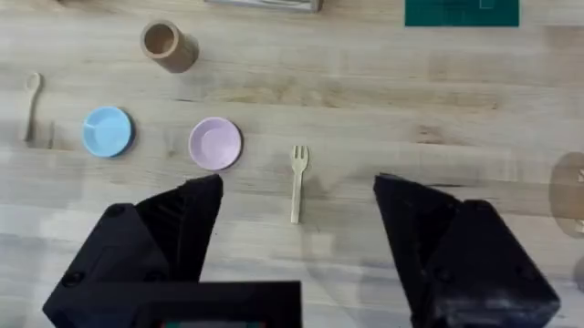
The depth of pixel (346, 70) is 498 mm.
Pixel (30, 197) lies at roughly 523 mm from the camera.
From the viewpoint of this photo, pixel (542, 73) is 472 mm away.
